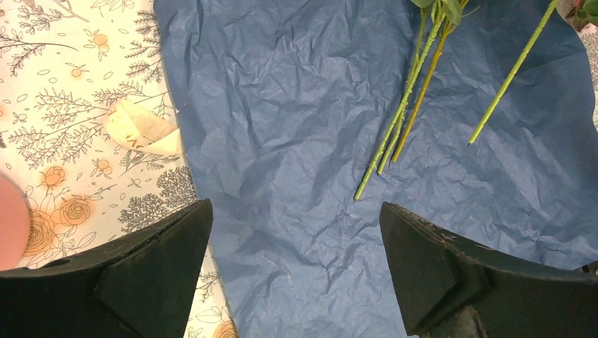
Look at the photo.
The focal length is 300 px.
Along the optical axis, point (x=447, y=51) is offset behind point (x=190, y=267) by 26.7 centimetres.
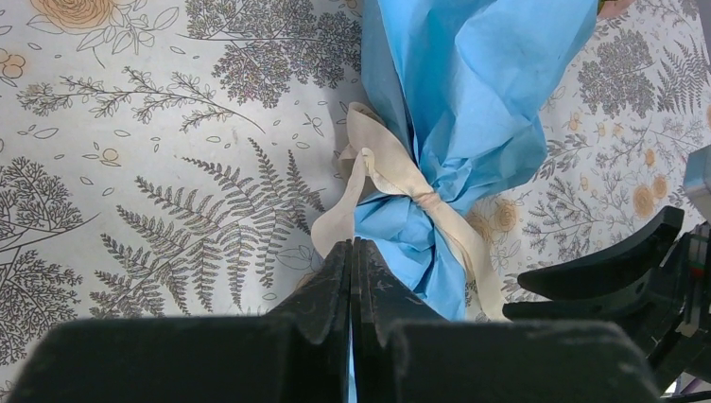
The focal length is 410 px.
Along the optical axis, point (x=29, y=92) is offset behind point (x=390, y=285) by 12.5 centimetres.
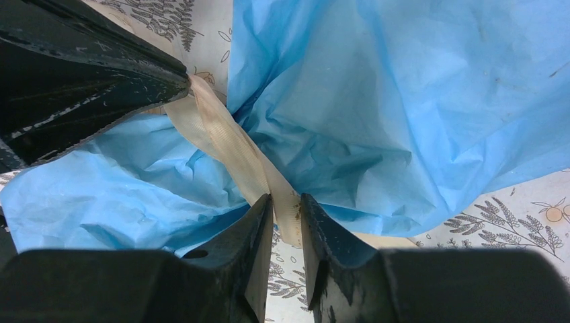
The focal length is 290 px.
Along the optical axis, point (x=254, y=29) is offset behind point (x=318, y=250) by 6.2 centimetres.
